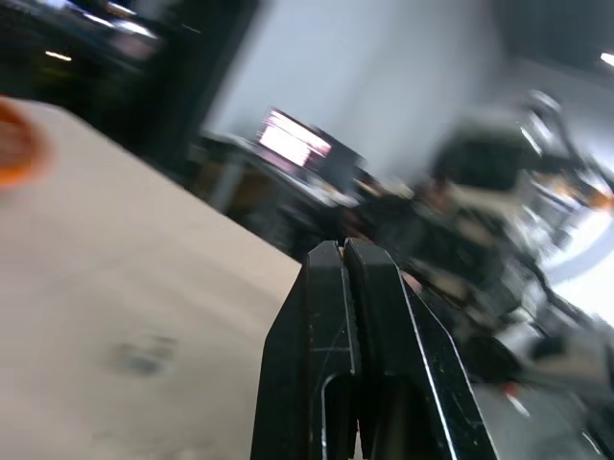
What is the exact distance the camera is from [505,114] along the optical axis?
20.2cm

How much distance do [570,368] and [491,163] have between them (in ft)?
0.81

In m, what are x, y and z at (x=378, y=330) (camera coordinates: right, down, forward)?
(0.012, 0.016, 0.063)

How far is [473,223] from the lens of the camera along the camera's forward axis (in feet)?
0.66

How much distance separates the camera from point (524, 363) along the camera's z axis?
0.36 meters

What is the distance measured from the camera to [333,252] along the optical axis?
85mm

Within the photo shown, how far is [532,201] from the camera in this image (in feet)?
0.70

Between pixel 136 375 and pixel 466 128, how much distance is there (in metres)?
0.29

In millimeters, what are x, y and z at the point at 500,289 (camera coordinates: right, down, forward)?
(104, 32, 205)

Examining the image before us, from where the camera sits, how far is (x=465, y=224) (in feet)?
0.67

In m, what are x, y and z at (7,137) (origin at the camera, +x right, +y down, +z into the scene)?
(-0.322, -0.101, 0.401)

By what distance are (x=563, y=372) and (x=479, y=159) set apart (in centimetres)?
25.1

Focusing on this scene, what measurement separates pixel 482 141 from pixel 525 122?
0.02 meters

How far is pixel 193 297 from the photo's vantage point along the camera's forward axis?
428 mm

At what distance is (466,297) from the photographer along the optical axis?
207 millimetres

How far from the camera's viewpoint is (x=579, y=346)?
0.34m
